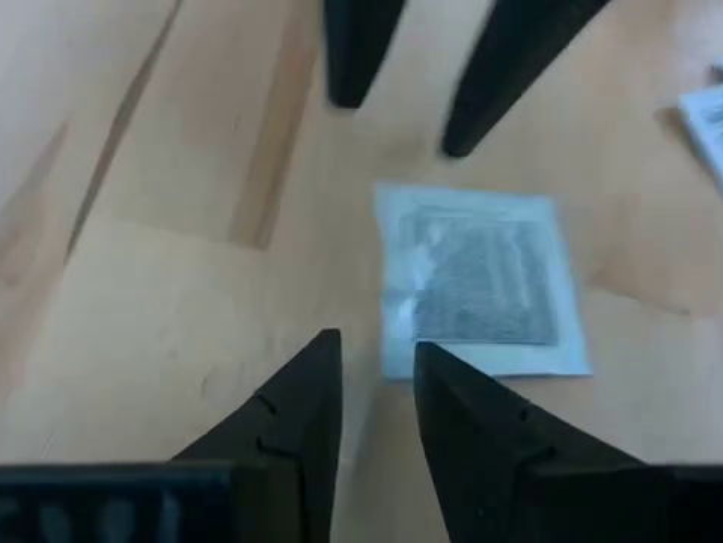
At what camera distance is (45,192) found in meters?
0.111

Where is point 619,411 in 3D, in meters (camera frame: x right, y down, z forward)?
(0.065, 0.035, 0.126)

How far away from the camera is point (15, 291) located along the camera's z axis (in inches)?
3.96

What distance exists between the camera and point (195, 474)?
35mm

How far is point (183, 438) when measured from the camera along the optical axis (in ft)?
0.322

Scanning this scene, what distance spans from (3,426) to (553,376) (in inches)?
4.85

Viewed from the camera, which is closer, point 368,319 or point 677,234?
point 368,319

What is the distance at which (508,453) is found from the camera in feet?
0.208

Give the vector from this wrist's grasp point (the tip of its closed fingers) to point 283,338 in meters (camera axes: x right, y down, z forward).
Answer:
(-0.021, -0.005, 0.002)

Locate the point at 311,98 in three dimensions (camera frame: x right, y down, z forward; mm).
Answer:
(-15, -50, 141)

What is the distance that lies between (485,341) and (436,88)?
0.082m

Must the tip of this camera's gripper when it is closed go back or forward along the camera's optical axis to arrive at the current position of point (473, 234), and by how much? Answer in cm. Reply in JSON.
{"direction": "forward", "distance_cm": 2.6}

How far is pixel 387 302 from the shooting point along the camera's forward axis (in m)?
0.121

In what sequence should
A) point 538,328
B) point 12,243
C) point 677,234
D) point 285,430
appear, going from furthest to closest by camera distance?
point 677,234
point 538,328
point 12,243
point 285,430

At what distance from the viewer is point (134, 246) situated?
0.111 m

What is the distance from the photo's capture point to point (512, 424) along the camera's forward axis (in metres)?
0.069

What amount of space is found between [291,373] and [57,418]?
0.165 ft

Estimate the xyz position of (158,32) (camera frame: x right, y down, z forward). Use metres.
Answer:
(-0.059, -0.069, 0.137)

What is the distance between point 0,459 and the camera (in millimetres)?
88

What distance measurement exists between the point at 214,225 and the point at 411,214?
52mm

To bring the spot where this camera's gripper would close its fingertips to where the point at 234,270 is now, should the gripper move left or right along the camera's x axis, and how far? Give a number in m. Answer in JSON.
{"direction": "left", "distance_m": 0.034}

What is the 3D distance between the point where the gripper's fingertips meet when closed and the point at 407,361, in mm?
10

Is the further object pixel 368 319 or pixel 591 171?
pixel 591 171

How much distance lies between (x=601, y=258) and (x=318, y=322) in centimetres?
8.5

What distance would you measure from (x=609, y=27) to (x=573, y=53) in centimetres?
2.5

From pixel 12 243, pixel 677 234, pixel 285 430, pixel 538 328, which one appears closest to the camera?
pixel 285 430
